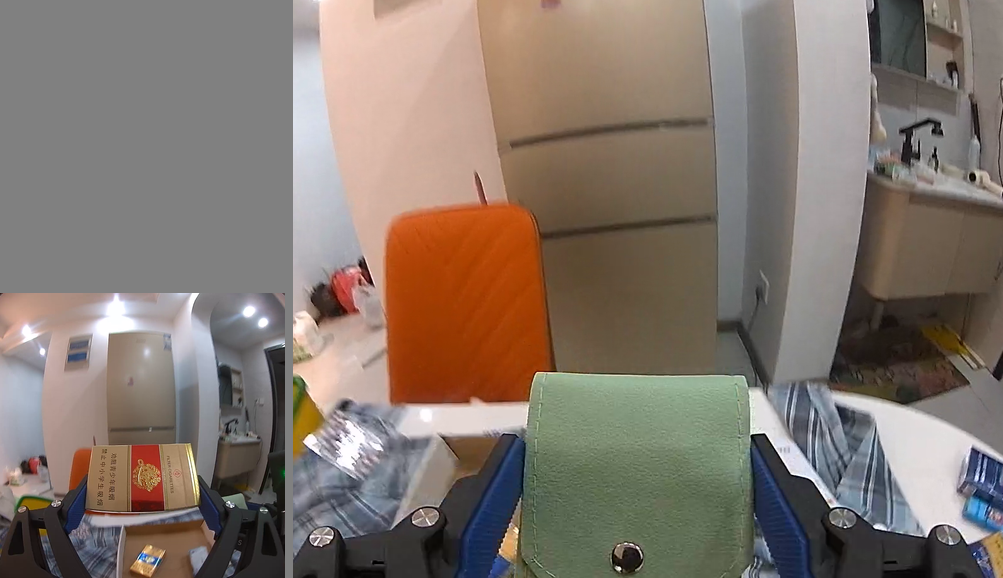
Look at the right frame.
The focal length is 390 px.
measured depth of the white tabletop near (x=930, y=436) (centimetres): 32
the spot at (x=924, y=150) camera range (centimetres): 132
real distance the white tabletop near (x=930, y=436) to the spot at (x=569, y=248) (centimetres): 89
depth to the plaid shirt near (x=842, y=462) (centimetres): 30
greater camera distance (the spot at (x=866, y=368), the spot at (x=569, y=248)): spot at (x=866, y=368)
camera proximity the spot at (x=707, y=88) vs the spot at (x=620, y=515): spot at (x=620, y=515)
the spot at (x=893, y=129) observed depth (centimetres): 133
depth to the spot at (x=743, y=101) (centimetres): 133
